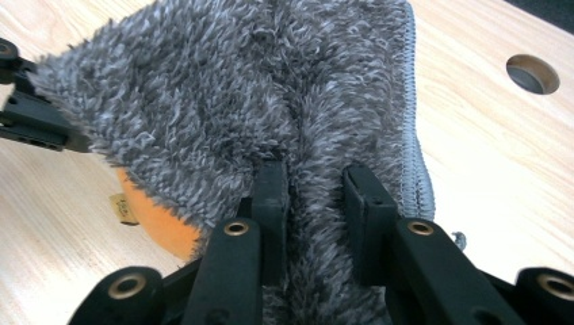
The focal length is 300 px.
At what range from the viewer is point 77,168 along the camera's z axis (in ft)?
0.703

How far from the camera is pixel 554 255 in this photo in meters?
0.208

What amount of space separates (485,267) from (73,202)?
289 millimetres

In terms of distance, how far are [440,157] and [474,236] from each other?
6.4cm

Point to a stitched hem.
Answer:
(412, 100)

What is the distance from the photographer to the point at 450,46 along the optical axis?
11.42 inches

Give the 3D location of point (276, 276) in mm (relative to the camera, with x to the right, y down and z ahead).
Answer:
(-2, 29, 73)

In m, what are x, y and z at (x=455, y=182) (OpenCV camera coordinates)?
(0.131, 0.015, 0.228)

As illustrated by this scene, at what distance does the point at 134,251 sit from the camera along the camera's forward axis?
7.60 inches

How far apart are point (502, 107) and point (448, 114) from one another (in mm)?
54

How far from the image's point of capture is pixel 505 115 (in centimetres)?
25.8

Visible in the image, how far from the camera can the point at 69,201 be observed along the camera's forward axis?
20.4 cm

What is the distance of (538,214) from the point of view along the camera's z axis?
22.0cm

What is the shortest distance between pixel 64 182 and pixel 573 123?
419 millimetres

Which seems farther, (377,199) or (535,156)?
(535,156)

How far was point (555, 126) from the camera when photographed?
257 millimetres

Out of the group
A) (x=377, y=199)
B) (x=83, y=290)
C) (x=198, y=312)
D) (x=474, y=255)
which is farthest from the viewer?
(x=474, y=255)

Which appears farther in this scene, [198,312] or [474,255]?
[474,255]
